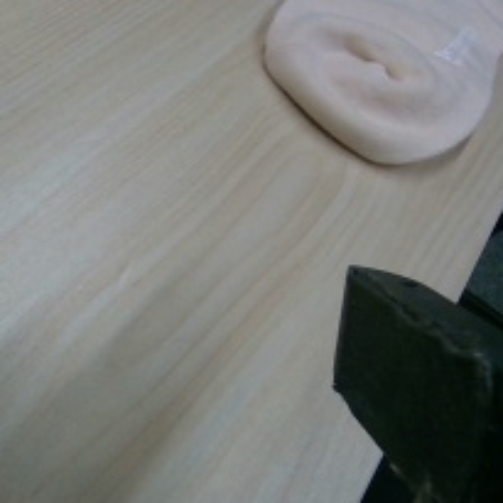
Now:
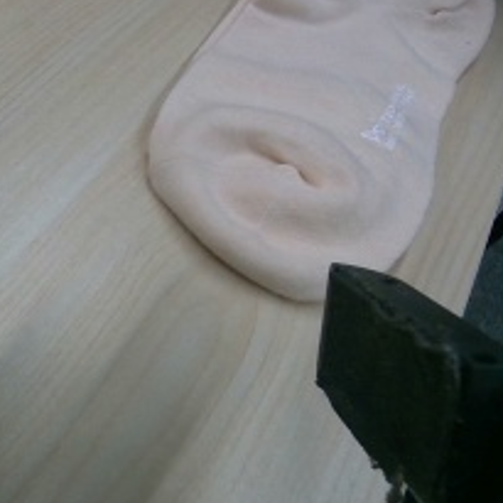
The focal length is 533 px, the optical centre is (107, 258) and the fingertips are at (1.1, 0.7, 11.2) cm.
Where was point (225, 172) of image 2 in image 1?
[327, 62]
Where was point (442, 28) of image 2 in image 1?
out of view
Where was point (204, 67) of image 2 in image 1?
out of view
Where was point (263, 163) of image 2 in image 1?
[357, 60]
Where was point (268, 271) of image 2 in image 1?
[358, 133]
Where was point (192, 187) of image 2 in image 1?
[302, 67]
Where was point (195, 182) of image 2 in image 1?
[304, 64]
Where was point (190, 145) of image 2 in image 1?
[302, 38]
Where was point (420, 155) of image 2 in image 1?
[482, 74]
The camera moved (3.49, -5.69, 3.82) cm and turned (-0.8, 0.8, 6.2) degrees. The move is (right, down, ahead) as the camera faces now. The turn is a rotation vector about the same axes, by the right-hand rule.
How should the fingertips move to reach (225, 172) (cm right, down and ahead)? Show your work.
In image 1: (327, 62)
Lens distortion: small
Corrected for the turn = (327, 62) rotated by (0.8, -0.8, -6.2) degrees = (297, 32)
Parallax in y = 32 - 172 = -140 px
Pixels from centre = 32 - 258 = -226 px
Depth = (focal length * move down - pixels from centre * move ahead) / parallax = (533 * (-5.69) - (-226) * 3.82) / (-140) = (-3032.77 - (-863.32)) / (-140) = -2169.45 / (-140) = 15.5 cm
Right of the camera = (x - centre x) * depth / focal length = (225 - 107) * 15.5 / 533 = 3.4 cm
Down from the camera = (y - centre y) * depth / focal length = (172 - 258) * 15.5 / 533 = -2.5 cm
From the fingertips = (right, down, depth) - fingertips = (3.4, -2.5, 15.5) - (1.1, 0.7, 11.2) = (2.3, -3.2, 4.3) cm
Between the fingers? no
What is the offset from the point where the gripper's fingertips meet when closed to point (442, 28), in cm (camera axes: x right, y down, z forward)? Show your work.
In image 1: out of view, so can't triangulate
Depth by eye: about 20.6 cm
Right of the camera: about 13.1 cm
Down from the camera: about -9.0 cm
From the fingertips = (right, down, depth) - fingertips = (13.1, -9.0, 20.6) - (1.1, 0.7, 11.2) = (12.0, -9.7, 9.4) cm
Between the fingers? no
